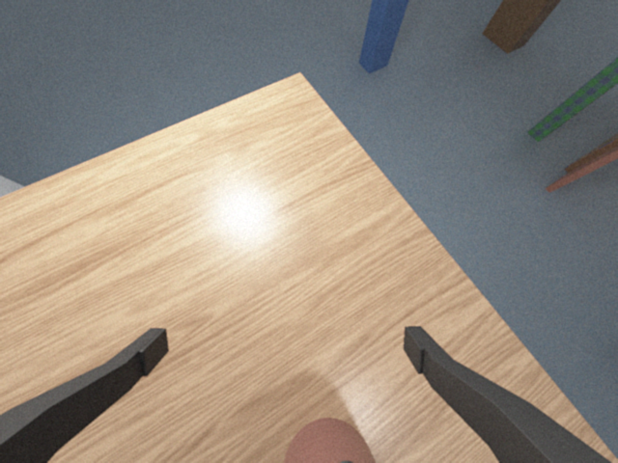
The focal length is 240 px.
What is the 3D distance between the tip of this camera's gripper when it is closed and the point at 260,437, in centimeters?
19.3

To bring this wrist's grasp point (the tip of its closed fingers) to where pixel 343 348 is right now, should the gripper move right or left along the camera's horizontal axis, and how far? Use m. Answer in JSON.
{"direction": "right", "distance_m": 0.048}

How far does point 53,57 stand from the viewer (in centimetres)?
158.2

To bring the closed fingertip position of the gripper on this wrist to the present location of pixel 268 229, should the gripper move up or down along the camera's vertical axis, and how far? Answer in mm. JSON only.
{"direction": "up", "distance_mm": 53}

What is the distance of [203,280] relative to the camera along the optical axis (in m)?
0.28

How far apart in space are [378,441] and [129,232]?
0.36m

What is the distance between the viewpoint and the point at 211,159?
332mm

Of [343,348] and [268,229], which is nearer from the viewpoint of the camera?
[343,348]

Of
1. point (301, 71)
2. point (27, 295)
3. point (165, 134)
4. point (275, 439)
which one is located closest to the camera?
point (275, 439)

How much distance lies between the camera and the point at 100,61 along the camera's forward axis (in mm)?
1576

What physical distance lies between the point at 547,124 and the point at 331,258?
178.0 cm

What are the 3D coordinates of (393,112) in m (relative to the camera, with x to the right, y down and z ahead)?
(0.525, -0.741, 1.460)

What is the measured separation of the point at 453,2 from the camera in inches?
72.60

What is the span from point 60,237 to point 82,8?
2.63 meters

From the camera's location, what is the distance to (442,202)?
1.26 metres

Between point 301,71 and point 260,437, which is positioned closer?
point 260,437

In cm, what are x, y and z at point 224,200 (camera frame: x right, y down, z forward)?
(-11.2, -4.2, 31.1)

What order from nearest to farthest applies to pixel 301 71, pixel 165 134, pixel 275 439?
pixel 275 439
pixel 165 134
pixel 301 71

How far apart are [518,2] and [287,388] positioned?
7.973 feet

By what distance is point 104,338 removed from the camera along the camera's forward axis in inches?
10.01

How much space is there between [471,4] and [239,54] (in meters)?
1.85

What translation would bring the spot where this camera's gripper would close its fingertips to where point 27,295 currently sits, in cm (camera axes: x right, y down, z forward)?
(-31.0, 2.3, 15.8)

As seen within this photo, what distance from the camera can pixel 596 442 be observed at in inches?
9.02

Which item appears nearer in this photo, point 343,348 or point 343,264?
point 343,348

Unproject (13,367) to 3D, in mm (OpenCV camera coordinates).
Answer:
(-307, 141, 244)

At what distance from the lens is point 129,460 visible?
220 millimetres
